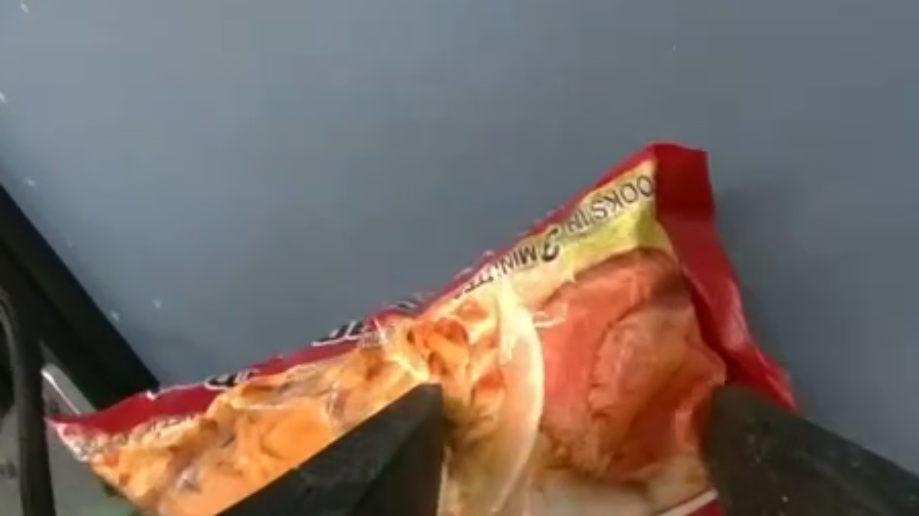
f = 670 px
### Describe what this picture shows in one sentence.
A red food packet with pictures of food on it lies against a plain blue-grey surface, with two dark gripper jaws reaching in from the bottom of the view.

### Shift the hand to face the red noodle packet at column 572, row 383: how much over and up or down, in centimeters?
left by 0; up by 1

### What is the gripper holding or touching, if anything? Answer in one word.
Packet

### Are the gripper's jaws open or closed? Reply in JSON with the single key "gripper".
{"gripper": "open"}

